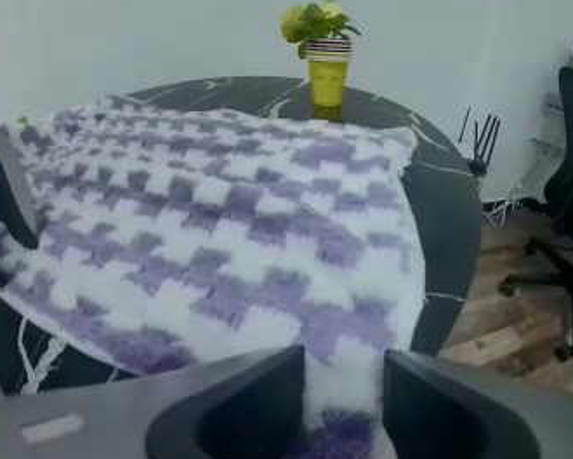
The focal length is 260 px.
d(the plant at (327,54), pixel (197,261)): 14 in
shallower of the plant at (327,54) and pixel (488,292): the plant at (327,54)
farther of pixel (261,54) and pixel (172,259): pixel (261,54)
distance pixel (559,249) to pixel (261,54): 62 in
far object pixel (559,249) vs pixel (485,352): pixel (559,249)
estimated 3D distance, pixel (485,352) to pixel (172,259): 39 in
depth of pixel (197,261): 6 in
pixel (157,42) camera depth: 30 in
